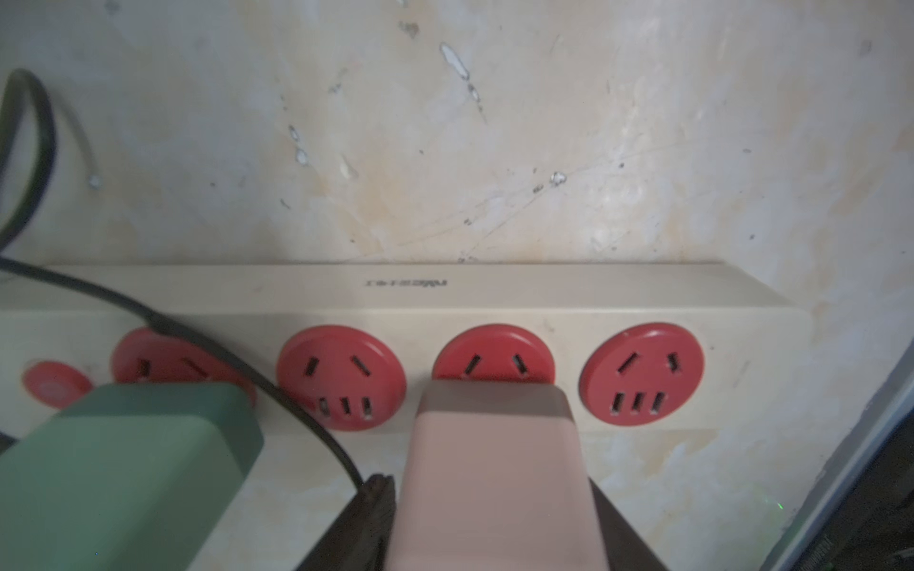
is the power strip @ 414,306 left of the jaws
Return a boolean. true
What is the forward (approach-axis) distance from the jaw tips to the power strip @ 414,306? 1.2 cm
